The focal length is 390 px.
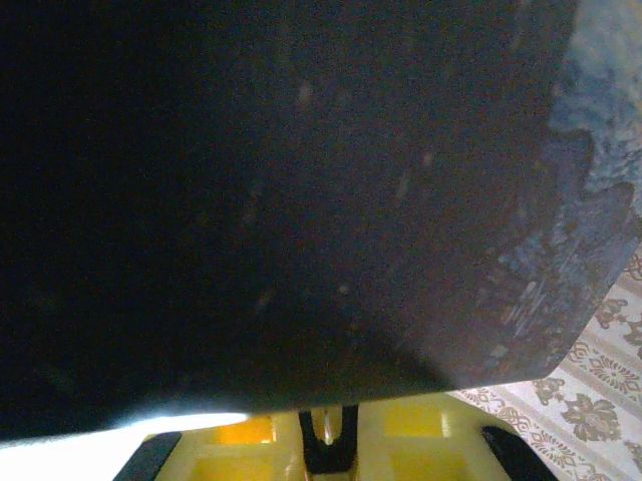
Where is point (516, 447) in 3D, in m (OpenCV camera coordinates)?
(0.030, 0.032, 0.060)

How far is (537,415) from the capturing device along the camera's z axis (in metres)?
0.57

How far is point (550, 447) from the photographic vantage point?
0.56m

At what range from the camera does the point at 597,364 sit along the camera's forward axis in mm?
541

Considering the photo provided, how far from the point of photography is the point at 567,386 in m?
0.56

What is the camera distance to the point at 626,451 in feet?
1.72

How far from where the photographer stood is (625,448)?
1.723ft

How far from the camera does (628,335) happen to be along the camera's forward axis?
0.53 m

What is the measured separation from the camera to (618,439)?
0.53m

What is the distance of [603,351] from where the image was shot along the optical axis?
538mm
